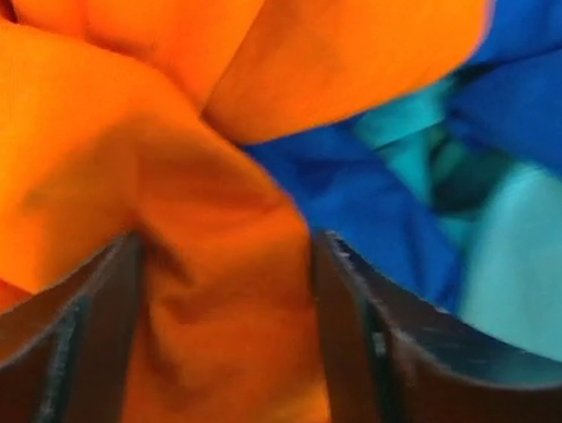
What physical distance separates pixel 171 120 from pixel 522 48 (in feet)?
0.360

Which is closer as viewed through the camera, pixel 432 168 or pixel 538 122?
pixel 538 122

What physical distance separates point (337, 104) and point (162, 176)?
1.71 inches

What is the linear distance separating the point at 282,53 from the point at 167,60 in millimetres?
25

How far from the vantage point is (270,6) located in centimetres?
12.1

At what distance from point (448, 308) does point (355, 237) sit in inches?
1.35

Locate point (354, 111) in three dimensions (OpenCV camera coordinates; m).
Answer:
(0.017, -0.023, 0.137)

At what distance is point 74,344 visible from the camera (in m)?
0.084

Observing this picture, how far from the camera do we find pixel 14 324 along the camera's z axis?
0.085 metres

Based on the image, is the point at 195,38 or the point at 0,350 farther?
the point at 195,38

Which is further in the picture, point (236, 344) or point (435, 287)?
point (435, 287)

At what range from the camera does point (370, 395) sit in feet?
0.290

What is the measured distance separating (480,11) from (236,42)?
5.8 centimetres

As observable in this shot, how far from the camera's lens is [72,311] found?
0.091 meters

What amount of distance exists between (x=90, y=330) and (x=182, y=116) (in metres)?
0.049

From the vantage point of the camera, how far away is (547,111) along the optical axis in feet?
0.525

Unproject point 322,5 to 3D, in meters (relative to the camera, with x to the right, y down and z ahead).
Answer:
(0.009, -0.043, 0.122)

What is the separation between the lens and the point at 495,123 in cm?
17.2

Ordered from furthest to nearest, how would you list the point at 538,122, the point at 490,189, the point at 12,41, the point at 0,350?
the point at 490,189
the point at 538,122
the point at 12,41
the point at 0,350

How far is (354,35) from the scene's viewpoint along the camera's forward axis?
12.7 centimetres

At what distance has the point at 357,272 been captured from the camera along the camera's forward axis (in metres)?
0.114

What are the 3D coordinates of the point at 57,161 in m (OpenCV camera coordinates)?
(-0.044, -0.010, 0.113)

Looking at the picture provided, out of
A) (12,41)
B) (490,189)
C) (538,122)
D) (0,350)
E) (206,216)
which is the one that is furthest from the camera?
(490,189)
